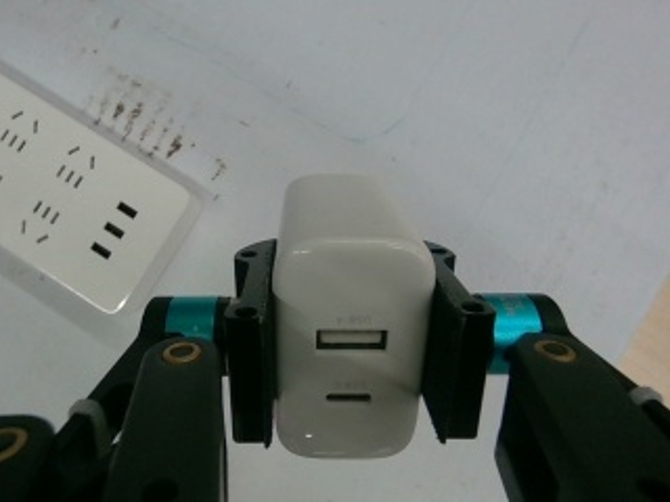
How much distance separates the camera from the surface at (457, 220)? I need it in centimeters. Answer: 30 cm.
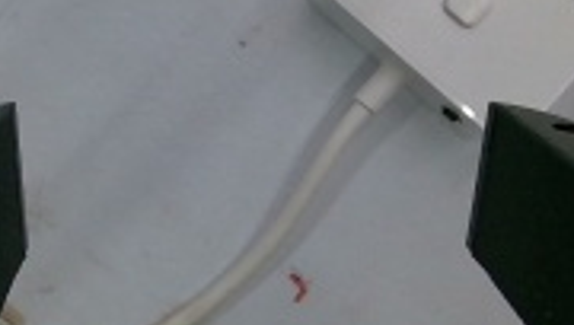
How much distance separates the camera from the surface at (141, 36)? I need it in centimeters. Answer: 25 cm.
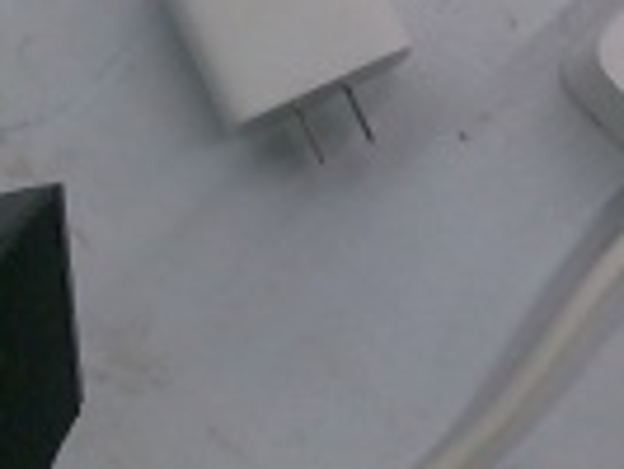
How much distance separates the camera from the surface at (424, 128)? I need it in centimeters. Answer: 26 cm.
